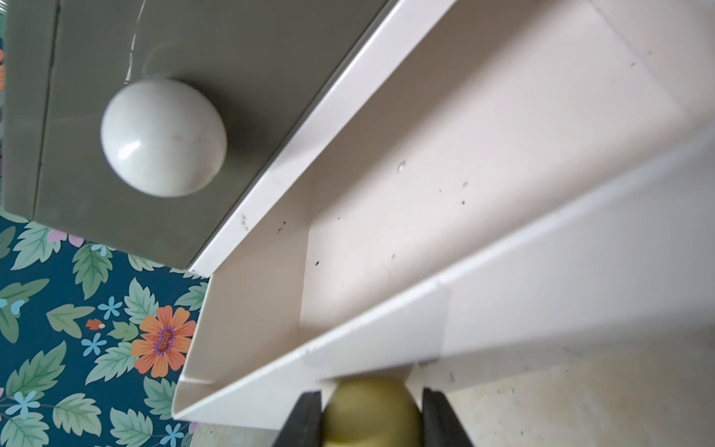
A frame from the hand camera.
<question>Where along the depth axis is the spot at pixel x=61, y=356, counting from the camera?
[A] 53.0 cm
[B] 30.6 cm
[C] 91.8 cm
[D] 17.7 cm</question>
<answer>A</answer>
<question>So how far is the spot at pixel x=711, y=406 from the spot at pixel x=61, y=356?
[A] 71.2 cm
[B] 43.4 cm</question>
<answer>A</answer>
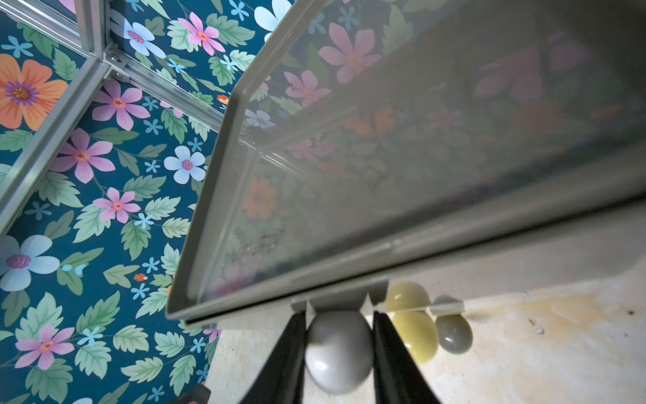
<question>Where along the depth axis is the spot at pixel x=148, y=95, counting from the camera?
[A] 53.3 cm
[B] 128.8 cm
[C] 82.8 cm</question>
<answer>A</answer>
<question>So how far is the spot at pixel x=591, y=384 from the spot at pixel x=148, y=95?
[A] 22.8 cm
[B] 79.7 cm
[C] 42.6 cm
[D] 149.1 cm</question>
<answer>B</answer>
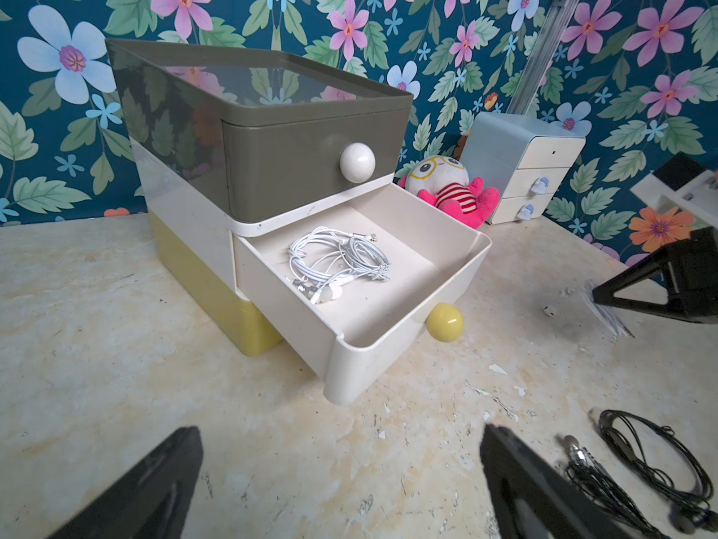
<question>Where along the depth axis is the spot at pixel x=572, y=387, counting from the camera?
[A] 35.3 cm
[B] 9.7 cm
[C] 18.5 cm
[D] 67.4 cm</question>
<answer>A</answer>
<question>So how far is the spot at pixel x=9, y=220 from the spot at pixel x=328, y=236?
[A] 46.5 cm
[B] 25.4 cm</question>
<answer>A</answer>
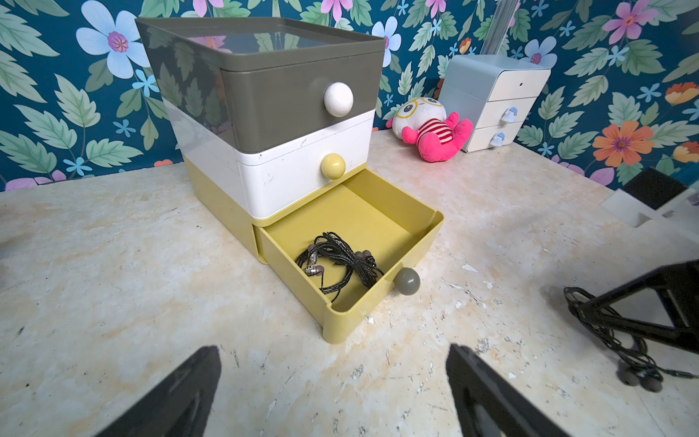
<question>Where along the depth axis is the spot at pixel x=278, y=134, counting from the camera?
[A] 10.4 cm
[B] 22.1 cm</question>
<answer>B</answer>
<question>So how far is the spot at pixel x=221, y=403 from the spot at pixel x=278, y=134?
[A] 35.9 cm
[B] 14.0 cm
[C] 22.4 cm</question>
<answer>C</answer>
